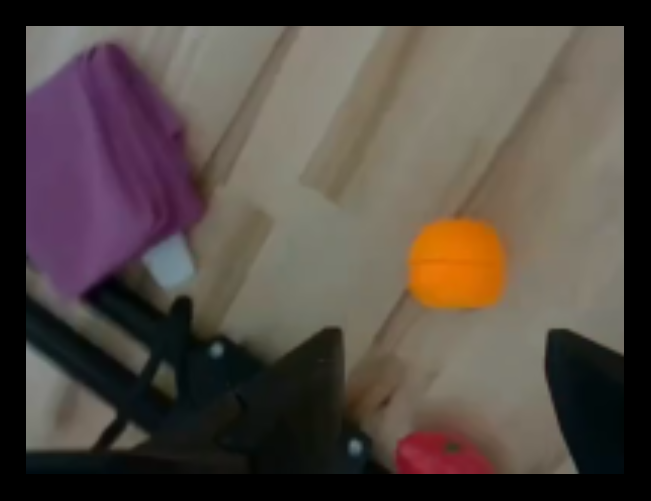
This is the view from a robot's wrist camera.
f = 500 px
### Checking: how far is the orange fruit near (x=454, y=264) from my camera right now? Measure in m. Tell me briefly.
It's roughly 0.250 m from the lens.

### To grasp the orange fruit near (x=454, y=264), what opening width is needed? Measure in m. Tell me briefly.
I'd say 0.052 m.

